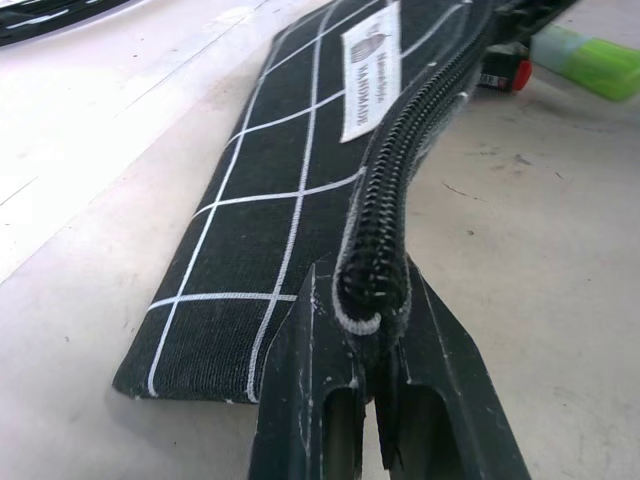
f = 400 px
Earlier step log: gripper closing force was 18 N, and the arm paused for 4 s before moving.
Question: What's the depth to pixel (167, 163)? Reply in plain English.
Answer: Roughly 19.1 cm.

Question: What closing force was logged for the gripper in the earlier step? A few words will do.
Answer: 18 N

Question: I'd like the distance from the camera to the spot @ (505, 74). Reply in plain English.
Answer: Its depth is about 19.9 cm.

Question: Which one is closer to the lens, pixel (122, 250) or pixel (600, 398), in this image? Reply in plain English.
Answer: The nearer one is pixel (600, 398).

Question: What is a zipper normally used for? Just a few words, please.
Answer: Opening and closing fabric items

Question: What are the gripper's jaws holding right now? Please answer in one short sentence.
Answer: The jaws are pinching the zippered edge of a black fabric pouch with white grid lines.

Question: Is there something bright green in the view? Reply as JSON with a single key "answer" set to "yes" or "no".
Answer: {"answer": "yes"}

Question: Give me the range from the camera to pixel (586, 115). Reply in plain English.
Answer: The depth is 18.9 cm.

